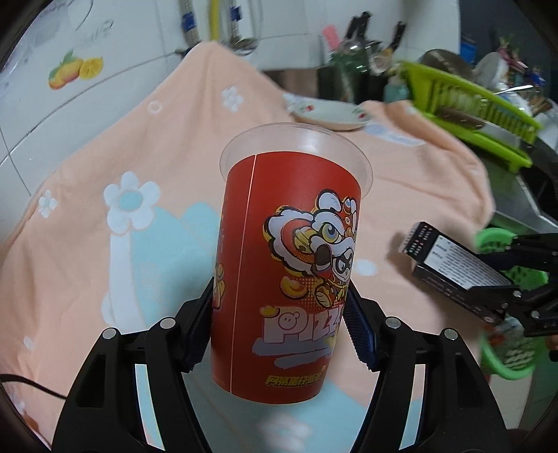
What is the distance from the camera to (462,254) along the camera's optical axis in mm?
142

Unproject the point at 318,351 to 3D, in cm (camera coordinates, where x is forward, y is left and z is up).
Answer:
(7.8, -1.6, -5.3)

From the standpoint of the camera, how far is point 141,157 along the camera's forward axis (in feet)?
0.911

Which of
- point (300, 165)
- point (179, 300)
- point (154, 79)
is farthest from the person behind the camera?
point (154, 79)

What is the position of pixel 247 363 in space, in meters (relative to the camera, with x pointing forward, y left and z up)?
(0.072, 0.013, -0.055)

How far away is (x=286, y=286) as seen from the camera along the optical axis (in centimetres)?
7.7

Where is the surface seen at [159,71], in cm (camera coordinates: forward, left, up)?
(27.3, 22.4, 28.4)

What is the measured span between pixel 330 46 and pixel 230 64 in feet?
1.161

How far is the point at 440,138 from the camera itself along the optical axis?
0.337 metres

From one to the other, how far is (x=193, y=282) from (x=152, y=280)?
0.056 metres

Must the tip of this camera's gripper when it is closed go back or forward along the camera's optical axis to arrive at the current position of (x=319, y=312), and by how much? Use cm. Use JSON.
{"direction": "back", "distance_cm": 5.1}

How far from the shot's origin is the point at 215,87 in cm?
31.4

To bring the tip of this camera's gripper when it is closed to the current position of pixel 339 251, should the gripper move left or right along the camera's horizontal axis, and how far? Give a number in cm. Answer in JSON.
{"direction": "right", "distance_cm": 2.5}

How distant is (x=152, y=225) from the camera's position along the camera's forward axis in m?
0.269

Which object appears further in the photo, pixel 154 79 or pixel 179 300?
pixel 154 79

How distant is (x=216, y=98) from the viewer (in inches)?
12.65

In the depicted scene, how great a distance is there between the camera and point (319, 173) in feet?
0.287

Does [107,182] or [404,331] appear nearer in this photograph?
[404,331]

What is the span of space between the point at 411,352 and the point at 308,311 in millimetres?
43

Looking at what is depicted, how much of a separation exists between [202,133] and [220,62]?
148 mm

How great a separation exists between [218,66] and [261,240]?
1.259ft

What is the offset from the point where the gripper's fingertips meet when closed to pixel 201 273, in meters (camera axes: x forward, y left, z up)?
(0.083, 0.084, -0.016)

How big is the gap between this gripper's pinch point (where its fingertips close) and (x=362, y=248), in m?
0.121

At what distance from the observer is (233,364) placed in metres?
0.073

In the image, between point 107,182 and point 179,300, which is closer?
point 179,300

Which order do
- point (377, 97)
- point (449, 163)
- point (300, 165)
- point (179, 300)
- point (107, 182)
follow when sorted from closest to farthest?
point (300, 165) < point (179, 300) < point (107, 182) < point (449, 163) < point (377, 97)

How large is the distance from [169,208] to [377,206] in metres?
0.288
